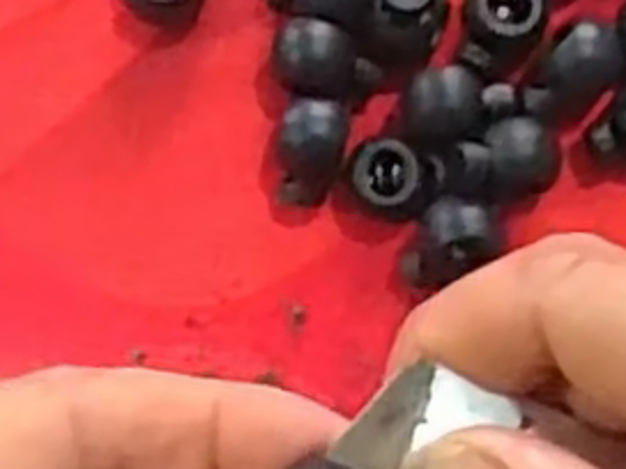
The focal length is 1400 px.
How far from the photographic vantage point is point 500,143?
9.65 inches

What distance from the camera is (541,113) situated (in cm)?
24.8

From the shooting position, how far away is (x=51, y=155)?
0.259 meters

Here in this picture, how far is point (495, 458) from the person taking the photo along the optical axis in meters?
0.178

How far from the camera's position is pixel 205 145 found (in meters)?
0.261

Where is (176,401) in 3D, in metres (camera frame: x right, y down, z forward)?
(-0.018, 0.023, 0.190)

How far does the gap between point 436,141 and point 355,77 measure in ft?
0.060

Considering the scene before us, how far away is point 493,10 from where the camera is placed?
25.1 cm

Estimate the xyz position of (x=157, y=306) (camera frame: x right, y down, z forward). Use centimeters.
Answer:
(-2.8, 1.3, 25.8)

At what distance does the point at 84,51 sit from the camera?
0.261 metres

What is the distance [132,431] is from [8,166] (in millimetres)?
85

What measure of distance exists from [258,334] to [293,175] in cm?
3.0

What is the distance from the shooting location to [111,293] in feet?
0.846

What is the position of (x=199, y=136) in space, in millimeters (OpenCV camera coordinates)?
(-21, -18, 260)

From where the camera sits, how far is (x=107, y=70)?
261mm
